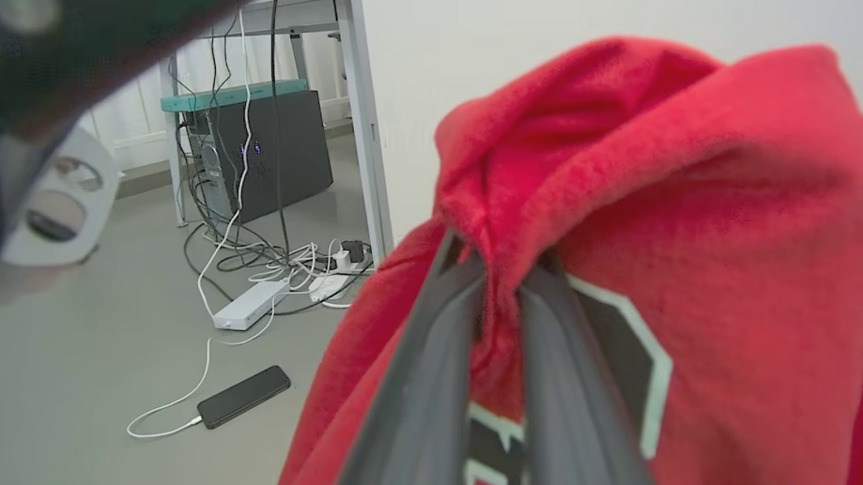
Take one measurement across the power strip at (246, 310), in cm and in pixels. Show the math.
Real size ~ 20.8 cm
Opposite edges: (221, 329), (287, 280)
Size in the image = sqrt((287 - 221)**2 + (329 - 280)**2) = 82 px
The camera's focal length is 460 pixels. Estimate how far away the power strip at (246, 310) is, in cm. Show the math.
Depth = focal length * real size / size in the image = 460 * 20.8 / 82 = 116.7 cm
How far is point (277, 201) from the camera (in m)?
1.91
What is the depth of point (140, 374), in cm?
100.3
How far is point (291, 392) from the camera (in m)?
0.94
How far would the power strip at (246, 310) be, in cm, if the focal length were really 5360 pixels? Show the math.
Depth = focal length * real size / size in the image = 5360 * 20.8 / 82 = 1359.6 cm
